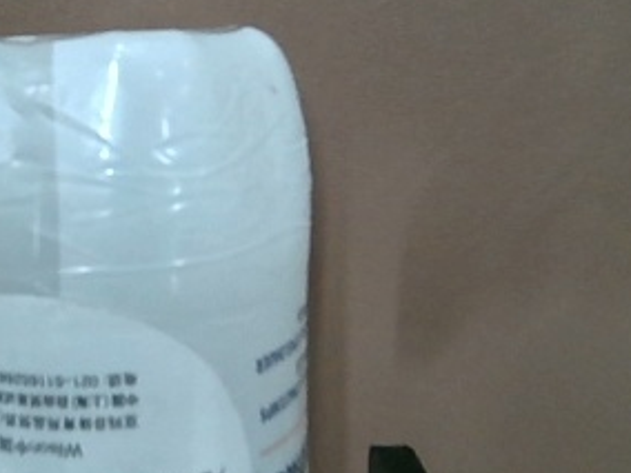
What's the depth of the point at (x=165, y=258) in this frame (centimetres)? about 12.0 centimetres
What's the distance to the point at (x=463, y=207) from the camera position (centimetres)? about 18.7 centimetres
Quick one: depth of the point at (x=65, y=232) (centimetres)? about 11.6 centimetres
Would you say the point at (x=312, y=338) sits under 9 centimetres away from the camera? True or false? false
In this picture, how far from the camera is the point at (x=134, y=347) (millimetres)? about 120 millimetres
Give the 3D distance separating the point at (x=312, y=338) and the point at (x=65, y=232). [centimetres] about 8.6 centimetres
